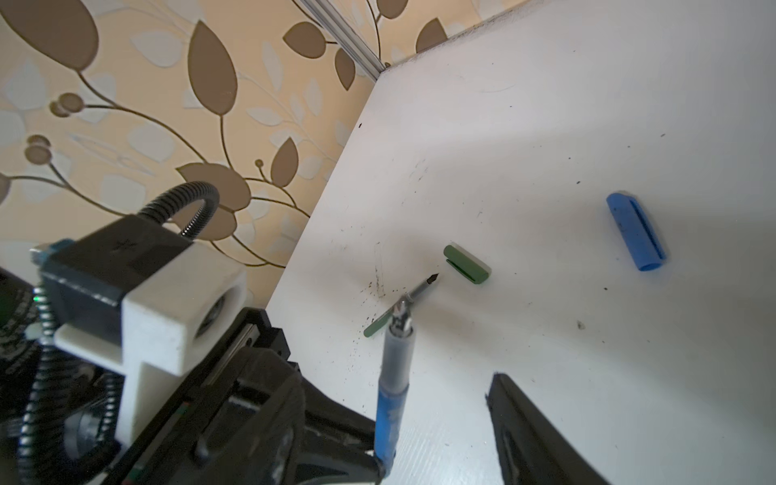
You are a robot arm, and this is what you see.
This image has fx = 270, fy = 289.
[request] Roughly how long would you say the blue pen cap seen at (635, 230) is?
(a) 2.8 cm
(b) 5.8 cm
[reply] b
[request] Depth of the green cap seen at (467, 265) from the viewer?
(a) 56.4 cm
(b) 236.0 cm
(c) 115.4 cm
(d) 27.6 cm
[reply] d
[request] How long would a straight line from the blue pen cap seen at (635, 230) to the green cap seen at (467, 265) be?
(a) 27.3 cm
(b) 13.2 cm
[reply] b
